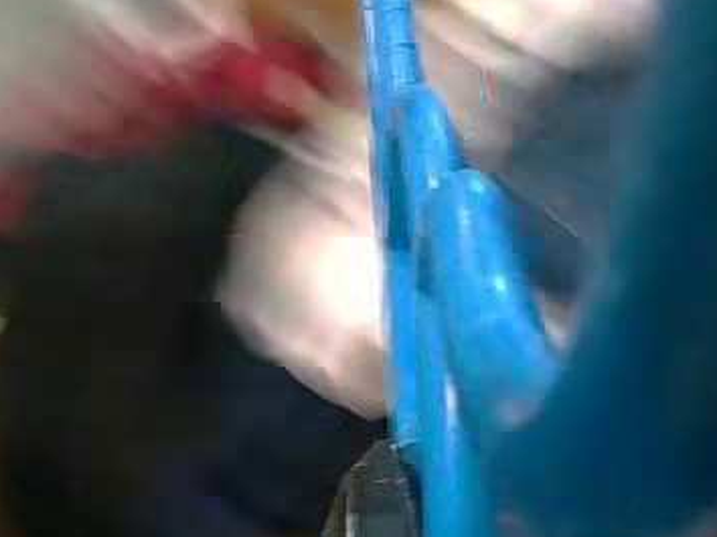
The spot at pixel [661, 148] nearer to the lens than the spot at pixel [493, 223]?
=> yes
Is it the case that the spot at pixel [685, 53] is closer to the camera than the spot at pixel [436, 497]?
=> yes
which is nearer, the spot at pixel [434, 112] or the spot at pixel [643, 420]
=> the spot at pixel [643, 420]
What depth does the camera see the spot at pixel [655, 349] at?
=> 4.1 cm
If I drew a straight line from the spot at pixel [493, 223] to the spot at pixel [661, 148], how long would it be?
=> 2.9 cm
